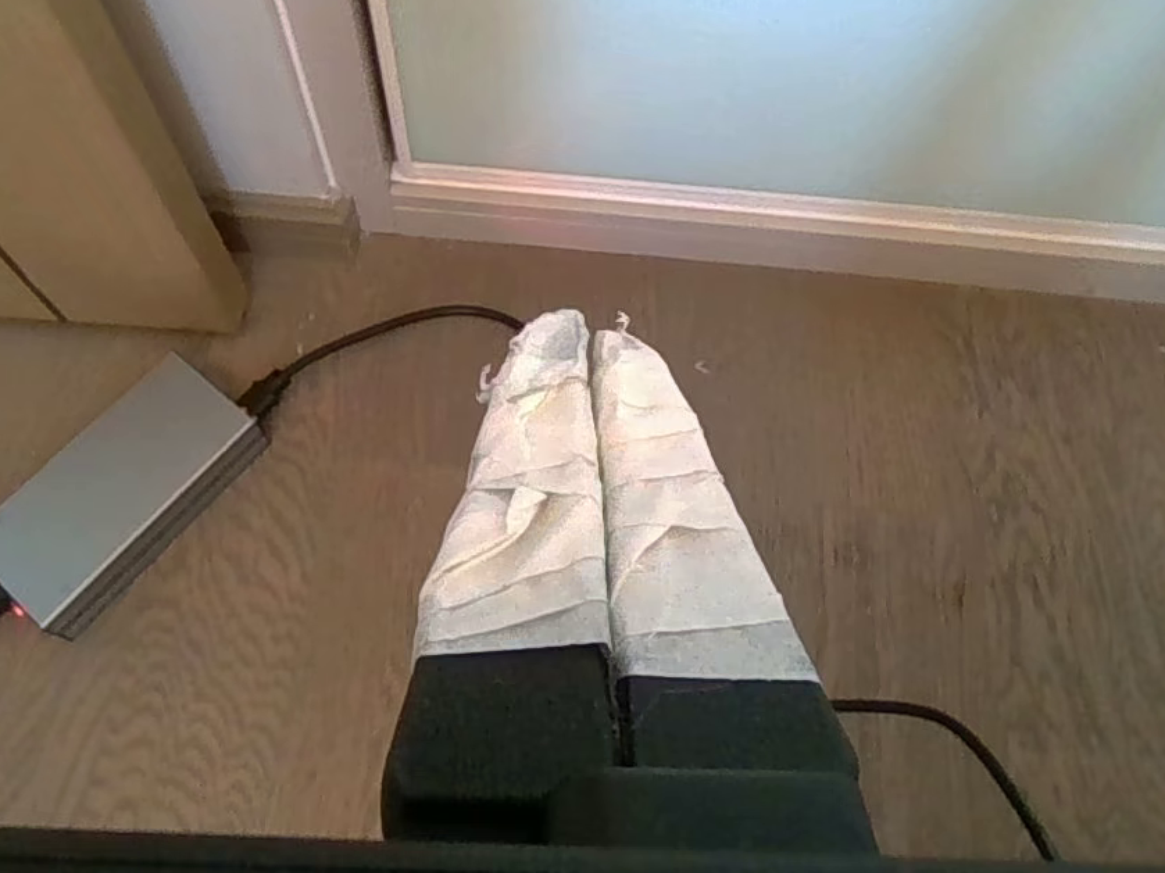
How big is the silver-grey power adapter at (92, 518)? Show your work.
True size ~ 21.7 cm
Edges: (11, 594), (226, 397)
Size in pixels = sqrt((226 - 11)**2 + (594 - 397)**2) = 292 px
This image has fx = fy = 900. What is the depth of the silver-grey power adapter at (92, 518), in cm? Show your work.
Distance from the camera = focal length * true size / size in pixels = 900 * 21.7 / 292 = 66.9 cm
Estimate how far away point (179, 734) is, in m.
0.679
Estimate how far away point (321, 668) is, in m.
0.698
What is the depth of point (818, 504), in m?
0.752
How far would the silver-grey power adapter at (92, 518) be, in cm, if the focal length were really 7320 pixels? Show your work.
Distance from the camera = focal length * true size / size in pixels = 7320 * 21.7 / 292 = 544.0 cm
